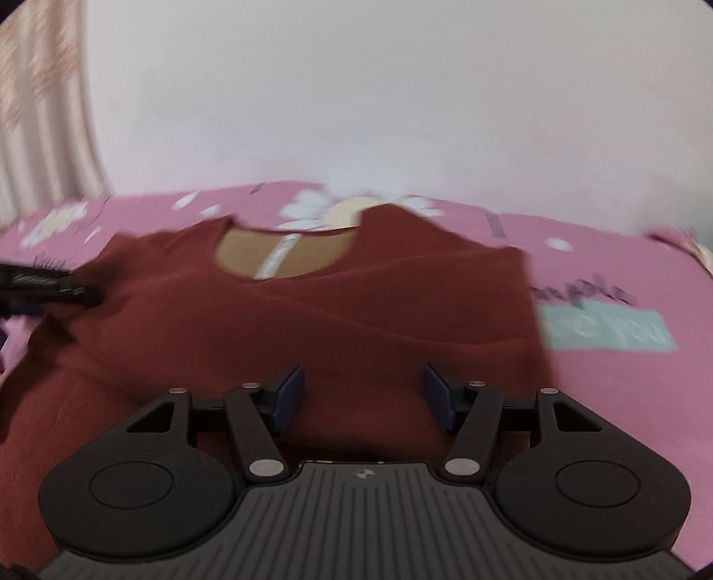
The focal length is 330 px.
pixel (630, 207) depth estimate: 35.9 cm.
the white wall at pixel (357, 112) compared to the pink bedsheet at pixel (624, 393), nearer: The pink bedsheet.
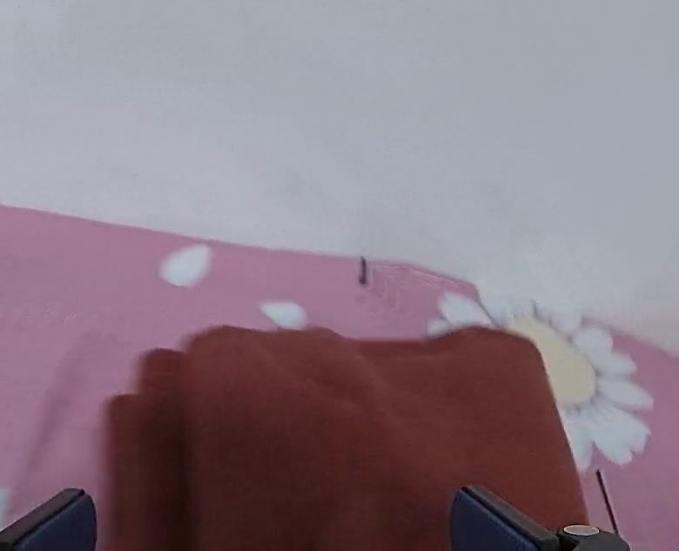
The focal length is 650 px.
the white wall at pixel (339, 10) depth estimate: 34.8 cm.
pixel (423, 290) compared to pixel (195, 108), nearer: Pixel (195, 108).
